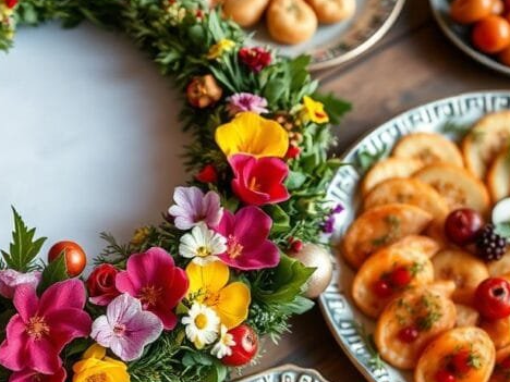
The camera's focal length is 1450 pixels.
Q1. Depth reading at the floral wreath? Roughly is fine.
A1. 91 centimetres

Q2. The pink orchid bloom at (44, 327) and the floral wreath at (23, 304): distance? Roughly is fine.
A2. 2 centimetres

